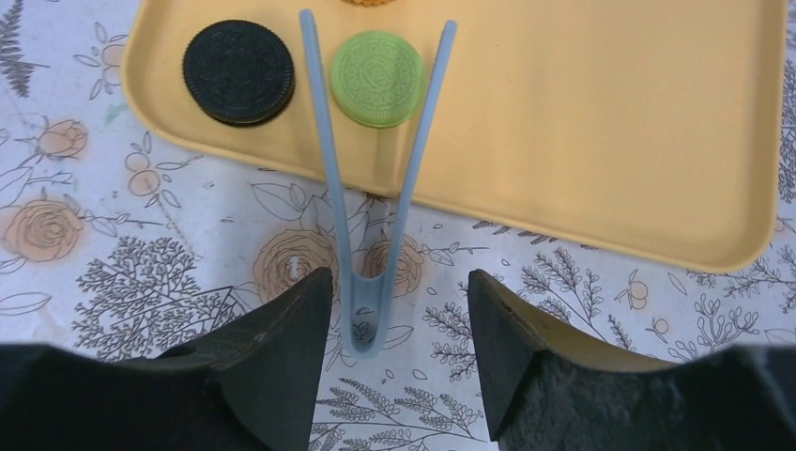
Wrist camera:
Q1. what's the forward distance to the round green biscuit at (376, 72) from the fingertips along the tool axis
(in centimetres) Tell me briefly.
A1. Around 9.2 cm forward.

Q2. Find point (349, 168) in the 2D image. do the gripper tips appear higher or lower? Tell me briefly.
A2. In the 2D image, the gripper tips appear lower than point (349, 168).

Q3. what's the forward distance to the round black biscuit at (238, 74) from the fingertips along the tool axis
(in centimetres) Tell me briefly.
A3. Around 7.9 cm forward.

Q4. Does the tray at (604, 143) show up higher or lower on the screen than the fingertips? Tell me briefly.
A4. In the picture, the tray at (604, 143) appears higher than the fingertips.

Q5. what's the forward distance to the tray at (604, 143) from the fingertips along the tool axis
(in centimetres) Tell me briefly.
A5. Around 8.2 cm forward.

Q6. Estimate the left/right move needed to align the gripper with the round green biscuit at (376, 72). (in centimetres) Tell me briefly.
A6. From here, 1.1 cm left.

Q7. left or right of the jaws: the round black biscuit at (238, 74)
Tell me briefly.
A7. From what I can see, left.

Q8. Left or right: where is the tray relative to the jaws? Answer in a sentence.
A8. I'm going with right.

